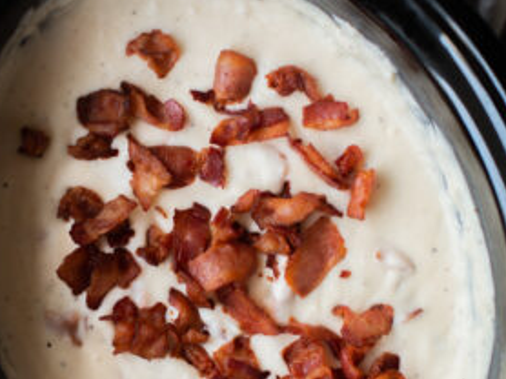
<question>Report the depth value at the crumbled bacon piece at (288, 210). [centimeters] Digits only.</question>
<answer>66</answer>
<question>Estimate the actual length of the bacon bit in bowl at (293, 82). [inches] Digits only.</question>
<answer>1</answer>
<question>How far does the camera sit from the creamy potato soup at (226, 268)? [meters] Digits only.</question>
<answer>0.65</answer>
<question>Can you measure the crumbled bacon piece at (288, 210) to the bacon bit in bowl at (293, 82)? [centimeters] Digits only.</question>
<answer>5</answer>
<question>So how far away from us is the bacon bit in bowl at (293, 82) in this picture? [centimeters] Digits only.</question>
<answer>66</answer>
